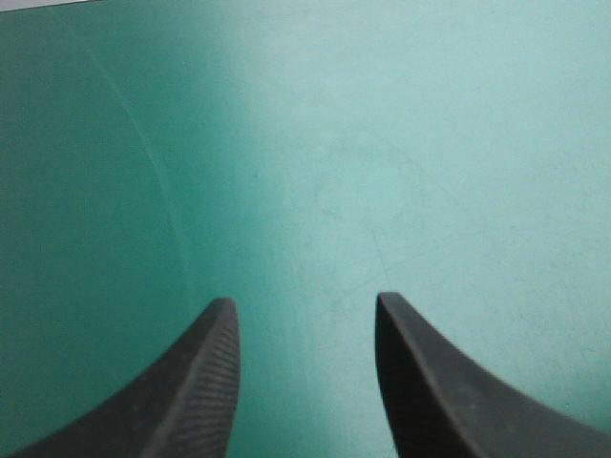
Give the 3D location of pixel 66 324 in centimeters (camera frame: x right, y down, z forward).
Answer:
(-17.4, 8.9, 35.3)

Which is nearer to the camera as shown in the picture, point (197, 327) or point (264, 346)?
point (197, 327)

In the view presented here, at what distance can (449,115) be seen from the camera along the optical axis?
43.8cm

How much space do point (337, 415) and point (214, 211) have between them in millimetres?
184

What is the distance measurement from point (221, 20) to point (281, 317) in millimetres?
319

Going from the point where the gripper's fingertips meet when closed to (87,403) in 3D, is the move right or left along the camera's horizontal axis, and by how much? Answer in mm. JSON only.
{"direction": "left", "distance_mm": 149}

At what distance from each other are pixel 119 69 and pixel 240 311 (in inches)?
10.79

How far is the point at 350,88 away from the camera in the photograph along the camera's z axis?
1.488ft

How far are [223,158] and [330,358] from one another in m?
0.19

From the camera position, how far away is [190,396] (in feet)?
0.25

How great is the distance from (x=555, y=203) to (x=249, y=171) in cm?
25.8

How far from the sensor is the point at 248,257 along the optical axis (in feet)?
1.23

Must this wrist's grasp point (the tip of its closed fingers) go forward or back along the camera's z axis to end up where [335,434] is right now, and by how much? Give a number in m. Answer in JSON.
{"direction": "forward", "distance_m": 0.199}

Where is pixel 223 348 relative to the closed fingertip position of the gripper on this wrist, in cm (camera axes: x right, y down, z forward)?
(-1.8, -0.2, -2.1)

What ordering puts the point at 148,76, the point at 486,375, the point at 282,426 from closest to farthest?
the point at 486,375, the point at 282,426, the point at 148,76

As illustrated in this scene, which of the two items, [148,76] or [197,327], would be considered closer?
[197,327]

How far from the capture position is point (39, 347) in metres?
0.35

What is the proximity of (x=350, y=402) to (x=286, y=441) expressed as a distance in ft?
0.16

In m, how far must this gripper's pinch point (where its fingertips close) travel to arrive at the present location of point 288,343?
0.24

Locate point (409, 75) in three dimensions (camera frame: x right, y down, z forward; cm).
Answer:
(10.4, -12.6, 46.0)

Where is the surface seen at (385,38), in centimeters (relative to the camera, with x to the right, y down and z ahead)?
(8.5, -17.0, 48.3)

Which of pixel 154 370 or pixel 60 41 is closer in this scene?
pixel 154 370

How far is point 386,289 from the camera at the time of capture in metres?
0.36

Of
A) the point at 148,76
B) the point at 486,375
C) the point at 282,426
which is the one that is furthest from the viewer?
the point at 148,76

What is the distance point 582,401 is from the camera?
1.076 feet

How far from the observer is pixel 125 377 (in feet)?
1.10

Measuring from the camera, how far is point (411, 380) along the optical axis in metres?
0.09
